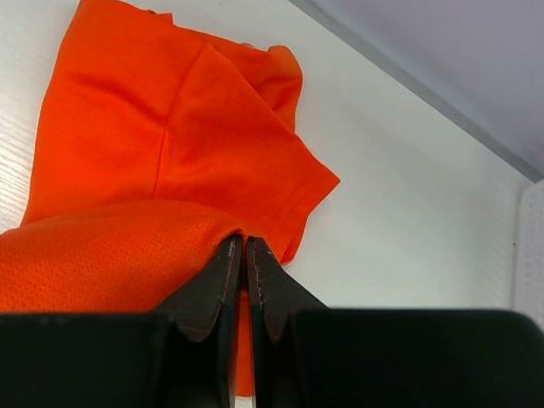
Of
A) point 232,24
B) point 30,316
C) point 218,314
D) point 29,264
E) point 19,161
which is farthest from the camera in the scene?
point 232,24

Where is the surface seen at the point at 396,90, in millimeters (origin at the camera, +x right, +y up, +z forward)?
(117, 107, 399)

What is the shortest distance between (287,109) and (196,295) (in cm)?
23.3

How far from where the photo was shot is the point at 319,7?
15.53 inches

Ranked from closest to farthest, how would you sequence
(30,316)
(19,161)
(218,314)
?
1. (30,316)
2. (218,314)
3. (19,161)

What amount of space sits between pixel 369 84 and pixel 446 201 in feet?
0.425

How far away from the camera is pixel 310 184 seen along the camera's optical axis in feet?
0.927

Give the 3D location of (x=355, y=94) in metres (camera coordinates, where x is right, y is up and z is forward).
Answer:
(0.074, 0.097, 0.373)

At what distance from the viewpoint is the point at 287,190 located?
275 mm

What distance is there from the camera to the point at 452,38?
0.391 meters

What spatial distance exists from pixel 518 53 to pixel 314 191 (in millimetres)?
250

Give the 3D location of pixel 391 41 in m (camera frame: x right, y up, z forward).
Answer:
(0.118, 0.161, 0.416)

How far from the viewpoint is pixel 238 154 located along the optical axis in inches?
10.28

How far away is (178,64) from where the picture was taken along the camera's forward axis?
25.4cm

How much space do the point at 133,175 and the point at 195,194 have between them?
1.47 inches

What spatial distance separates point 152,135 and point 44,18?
0.369 ft

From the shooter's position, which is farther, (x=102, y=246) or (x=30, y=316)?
(x=102, y=246)

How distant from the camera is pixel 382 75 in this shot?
0.394m

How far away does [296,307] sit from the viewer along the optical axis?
0.083 meters

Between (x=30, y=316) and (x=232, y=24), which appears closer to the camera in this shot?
(x=30, y=316)

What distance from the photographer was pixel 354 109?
36.8cm

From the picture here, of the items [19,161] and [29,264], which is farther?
[19,161]

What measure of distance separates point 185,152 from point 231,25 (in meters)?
0.138
